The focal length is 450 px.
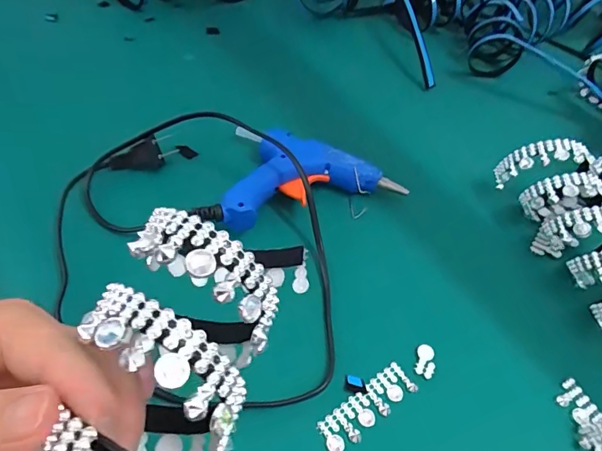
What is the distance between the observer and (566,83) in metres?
0.48

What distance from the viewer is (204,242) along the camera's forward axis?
15.4 centimetres

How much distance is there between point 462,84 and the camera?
1.539 feet

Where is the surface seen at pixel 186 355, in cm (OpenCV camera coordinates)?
(-3.4, 3.9, 13.3)

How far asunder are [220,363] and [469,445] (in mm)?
188

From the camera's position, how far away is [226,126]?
352 millimetres

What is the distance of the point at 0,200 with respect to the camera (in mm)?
903

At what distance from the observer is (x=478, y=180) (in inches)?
15.66

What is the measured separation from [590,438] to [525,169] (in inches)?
7.39

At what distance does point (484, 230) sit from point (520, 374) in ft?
0.39

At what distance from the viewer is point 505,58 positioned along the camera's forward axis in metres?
0.49

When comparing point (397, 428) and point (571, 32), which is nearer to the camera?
point (397, 428)

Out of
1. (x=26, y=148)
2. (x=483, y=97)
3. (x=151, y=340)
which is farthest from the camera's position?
(x=26, y=148)

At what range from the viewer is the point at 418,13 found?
544 mm

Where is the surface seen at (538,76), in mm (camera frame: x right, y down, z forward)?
(259, -162, 487)

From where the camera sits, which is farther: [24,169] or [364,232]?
[24,169]

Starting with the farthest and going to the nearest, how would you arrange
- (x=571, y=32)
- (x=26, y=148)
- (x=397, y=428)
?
(x=26, y=148), (x=571, y=32), (x=397, y=428)

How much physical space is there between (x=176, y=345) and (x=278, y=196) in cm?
21.5

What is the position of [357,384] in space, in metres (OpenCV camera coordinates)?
(0.034, 0.097, 0.272)

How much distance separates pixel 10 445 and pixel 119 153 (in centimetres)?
26.5

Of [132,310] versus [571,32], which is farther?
[571,32]

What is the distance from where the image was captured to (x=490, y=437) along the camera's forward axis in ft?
0.86
